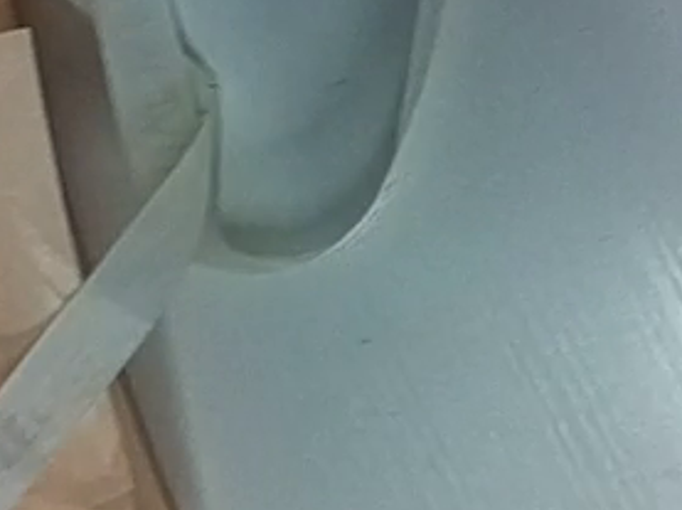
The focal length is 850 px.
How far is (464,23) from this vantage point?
0.22 meters

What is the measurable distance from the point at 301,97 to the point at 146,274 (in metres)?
0.07

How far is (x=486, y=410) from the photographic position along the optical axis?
251 millimetres

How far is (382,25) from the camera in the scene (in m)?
0.23

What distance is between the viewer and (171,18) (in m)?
0.25

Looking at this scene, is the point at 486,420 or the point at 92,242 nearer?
the point at 486,420

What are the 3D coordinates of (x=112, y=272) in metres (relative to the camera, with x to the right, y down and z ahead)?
(-0.065, 0.005, 0.236)

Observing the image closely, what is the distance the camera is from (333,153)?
24.5 centimetres

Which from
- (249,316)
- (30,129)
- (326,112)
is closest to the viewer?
(30,129)

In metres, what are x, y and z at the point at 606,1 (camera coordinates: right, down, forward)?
(0.070, -0.066, 0.207)

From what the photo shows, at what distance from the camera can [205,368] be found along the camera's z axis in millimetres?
281

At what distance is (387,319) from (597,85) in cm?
9.2

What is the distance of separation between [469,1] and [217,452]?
17.2cm

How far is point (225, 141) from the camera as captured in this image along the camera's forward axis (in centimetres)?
25.6

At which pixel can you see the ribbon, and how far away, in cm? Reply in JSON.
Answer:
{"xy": [124, 296], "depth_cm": 24.0}

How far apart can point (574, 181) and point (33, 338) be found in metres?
0.16

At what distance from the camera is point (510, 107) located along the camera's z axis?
0.734ft

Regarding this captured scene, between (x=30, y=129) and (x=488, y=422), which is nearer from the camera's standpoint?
(x=30, y=129)
